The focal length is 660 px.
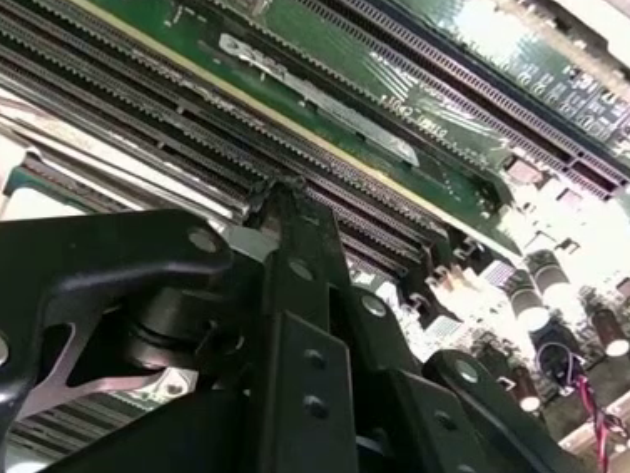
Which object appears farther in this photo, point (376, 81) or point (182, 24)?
point (376, 81)

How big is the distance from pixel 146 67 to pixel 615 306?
14.1 cm

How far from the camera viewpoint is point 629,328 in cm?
19.4

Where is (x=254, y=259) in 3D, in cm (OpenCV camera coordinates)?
(-1.2, 0.5, 12.6)

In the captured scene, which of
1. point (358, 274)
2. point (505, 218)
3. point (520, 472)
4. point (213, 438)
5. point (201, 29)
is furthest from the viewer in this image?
point (358, 274)

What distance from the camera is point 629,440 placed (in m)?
0.20

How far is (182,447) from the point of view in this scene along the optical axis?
0.08 meters

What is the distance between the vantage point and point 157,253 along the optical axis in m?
0.10

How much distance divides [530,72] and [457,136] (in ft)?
0.07

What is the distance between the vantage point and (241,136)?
0.15 m

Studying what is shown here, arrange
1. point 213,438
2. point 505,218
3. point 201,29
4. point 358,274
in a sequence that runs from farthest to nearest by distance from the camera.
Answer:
point 358,274
point 505,218
point 201,29
point 213,438

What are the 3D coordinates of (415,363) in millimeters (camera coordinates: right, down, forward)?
(17, 22, 116)

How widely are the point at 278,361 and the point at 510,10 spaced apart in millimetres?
50

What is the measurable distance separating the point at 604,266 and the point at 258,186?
0.312ft

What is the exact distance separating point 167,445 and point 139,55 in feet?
0.33

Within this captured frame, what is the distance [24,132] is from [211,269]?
7.5 cm

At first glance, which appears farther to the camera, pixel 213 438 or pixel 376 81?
pixel 376 81

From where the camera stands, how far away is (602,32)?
0.08 meters

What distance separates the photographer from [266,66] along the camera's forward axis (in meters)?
0.13

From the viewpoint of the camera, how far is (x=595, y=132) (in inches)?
6.33

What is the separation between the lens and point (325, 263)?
136 mm

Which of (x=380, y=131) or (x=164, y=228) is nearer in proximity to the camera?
(x=164, y=228)

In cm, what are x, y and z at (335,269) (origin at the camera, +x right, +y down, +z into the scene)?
(0.4, 0.7, 13.7)
